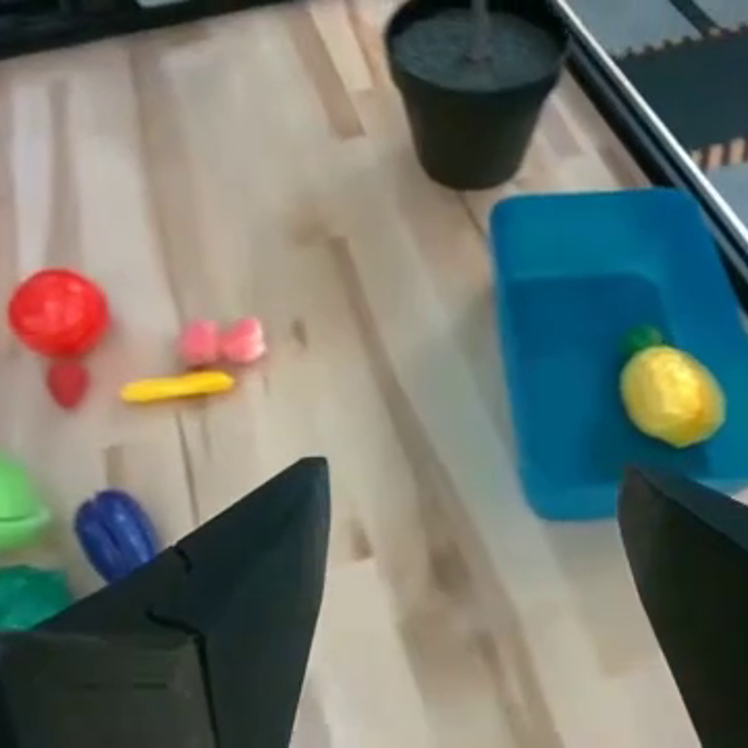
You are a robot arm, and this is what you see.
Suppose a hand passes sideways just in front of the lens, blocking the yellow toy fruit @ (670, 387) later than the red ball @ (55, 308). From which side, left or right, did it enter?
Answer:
left
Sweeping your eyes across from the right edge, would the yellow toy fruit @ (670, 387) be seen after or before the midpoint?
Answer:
before
